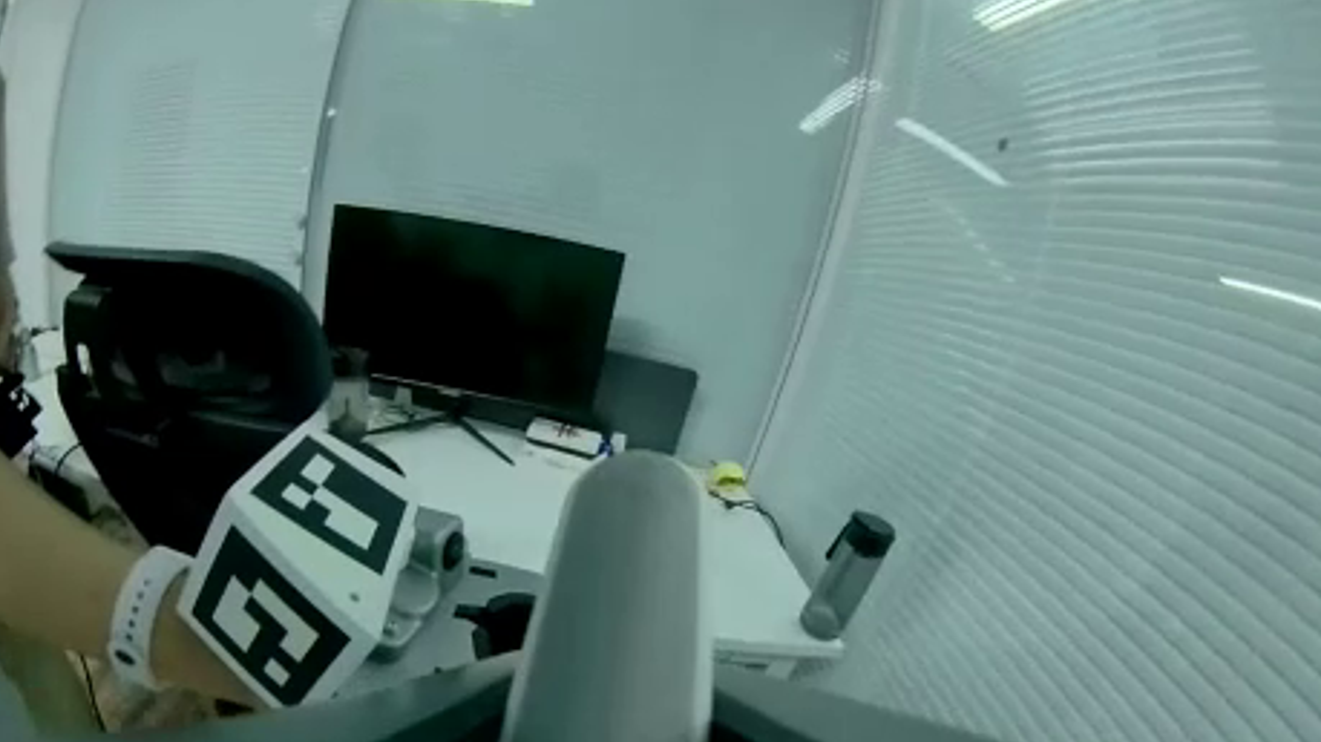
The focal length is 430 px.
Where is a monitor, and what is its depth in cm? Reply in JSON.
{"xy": [447, 303], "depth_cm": 80.7}
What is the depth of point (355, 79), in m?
0.772
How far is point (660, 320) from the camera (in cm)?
100.3
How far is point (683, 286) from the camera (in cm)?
97.9
